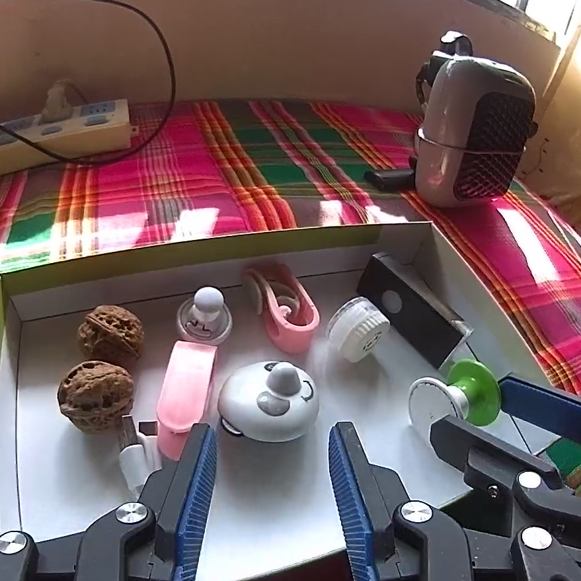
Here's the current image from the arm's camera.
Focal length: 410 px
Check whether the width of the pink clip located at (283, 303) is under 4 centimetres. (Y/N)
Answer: Y
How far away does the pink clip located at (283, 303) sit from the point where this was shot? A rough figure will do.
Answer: 20 centimetres
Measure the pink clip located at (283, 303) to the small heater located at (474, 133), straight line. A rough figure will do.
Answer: 20 centimetres
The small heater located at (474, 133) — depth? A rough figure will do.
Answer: 25 centimetres
